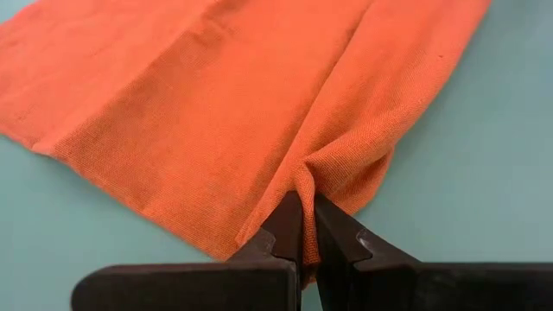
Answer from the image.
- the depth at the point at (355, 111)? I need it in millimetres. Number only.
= 143
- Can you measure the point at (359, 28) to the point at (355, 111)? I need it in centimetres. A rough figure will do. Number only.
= 7
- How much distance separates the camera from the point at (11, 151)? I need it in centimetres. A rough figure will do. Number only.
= 15
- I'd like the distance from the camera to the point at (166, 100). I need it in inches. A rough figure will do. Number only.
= 6
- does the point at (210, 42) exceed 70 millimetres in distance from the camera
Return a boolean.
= true
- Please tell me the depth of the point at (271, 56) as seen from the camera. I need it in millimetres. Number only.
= 172
